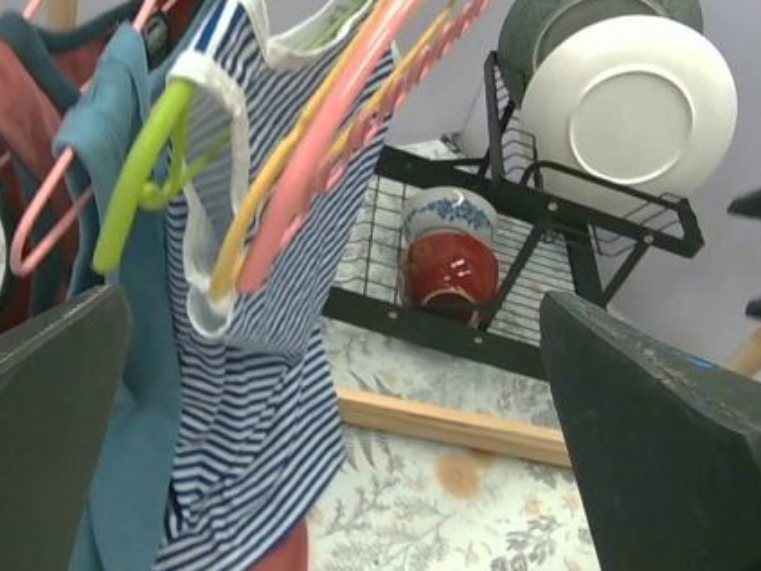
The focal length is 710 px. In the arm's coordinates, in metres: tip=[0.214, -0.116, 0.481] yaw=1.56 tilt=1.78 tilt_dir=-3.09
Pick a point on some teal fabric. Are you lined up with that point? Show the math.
Teal fabric: at (123, 526)
Spot straight below the gripper: below the picture
Error right in the picture ≈ -0.040 m
Error up in the picture ≈ 0.151 m
Picture right, in the arm's axes = (cos(yaw), sin(yaw)) = (cos(1.56), sin(1.56)) = (0.011, 1.000)
Picture up, in the arm's axes = (-sin(yaw), cos(yaw)) = (-1.000, 0.011)
Move = error right × picture right + error up × picture up = -0.040 × (0.011, 1.000) + 0.151 × (-1.000, 0.011) = (-0.151, -0.038) m
New position = tip + move = (0.214, -0.116) + (-0.151, -0.038) = (0.063, -0.154) m
Distance to move = √((-0.151)² + (-0.038)²) = 0.156 m
Lined up (within 0.02 m)? 0.156 ≥ 0.02, so no
